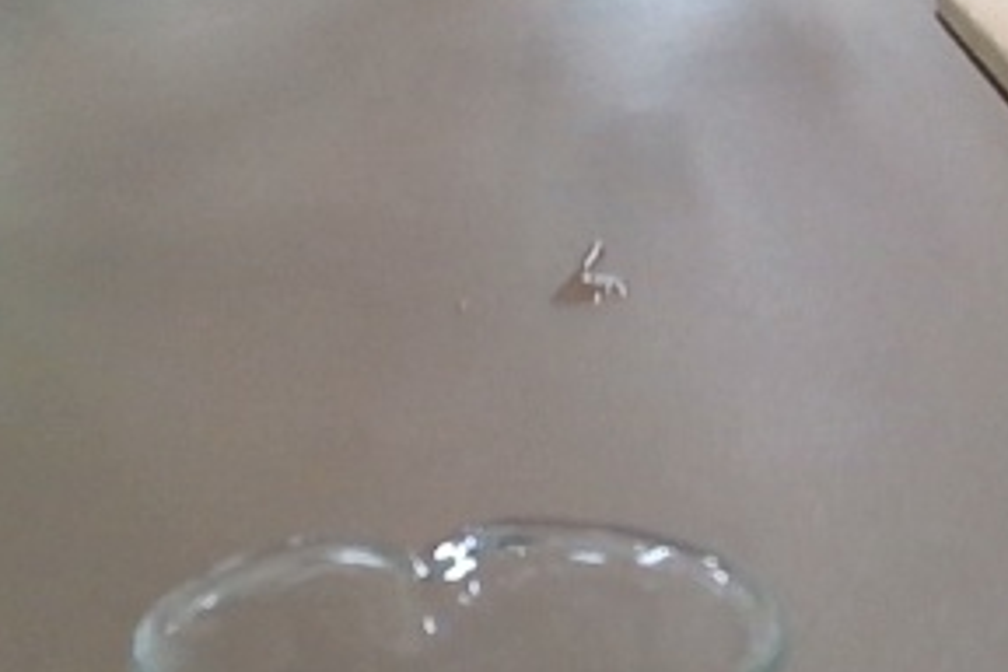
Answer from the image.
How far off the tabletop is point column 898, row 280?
0.0 in
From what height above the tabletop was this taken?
7.9 in
